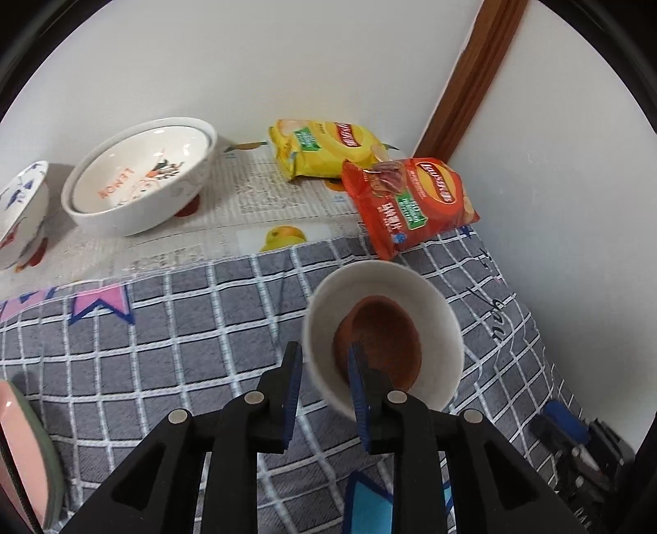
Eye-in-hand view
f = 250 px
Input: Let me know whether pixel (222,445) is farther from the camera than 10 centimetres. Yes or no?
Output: no
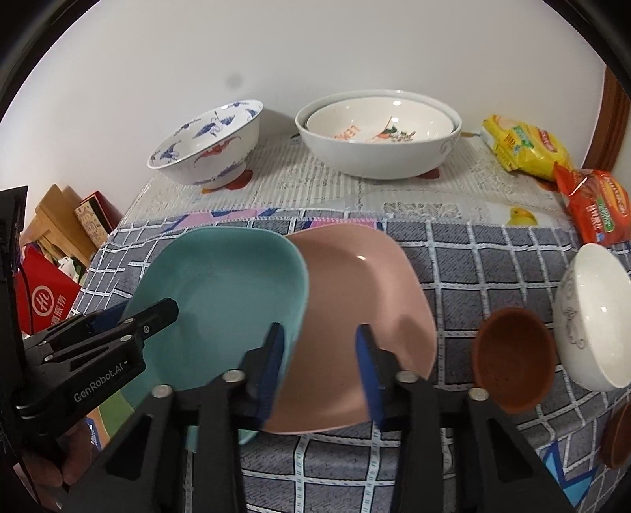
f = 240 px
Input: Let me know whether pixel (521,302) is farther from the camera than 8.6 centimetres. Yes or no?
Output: yes
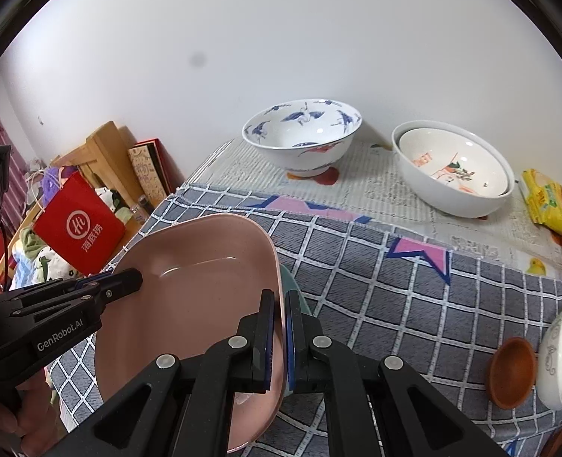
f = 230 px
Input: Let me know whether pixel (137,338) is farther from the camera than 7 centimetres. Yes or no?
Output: yes
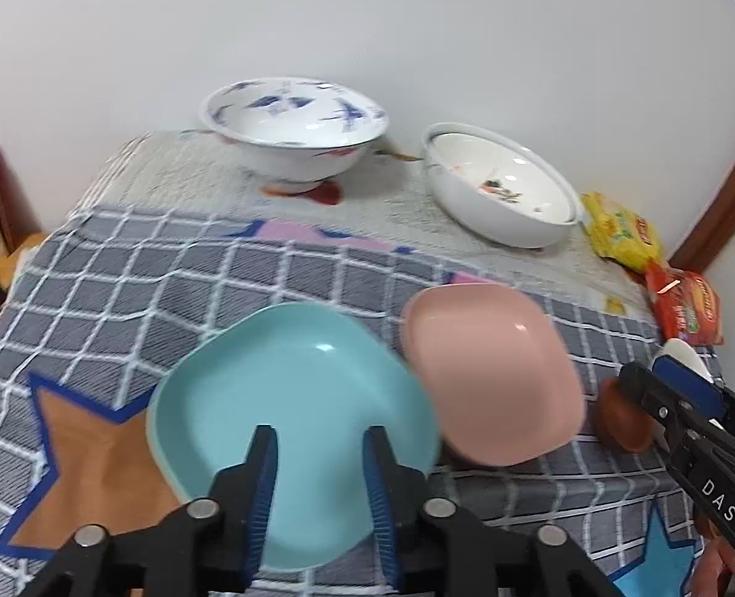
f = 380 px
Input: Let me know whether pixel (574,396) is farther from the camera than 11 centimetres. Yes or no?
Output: yes
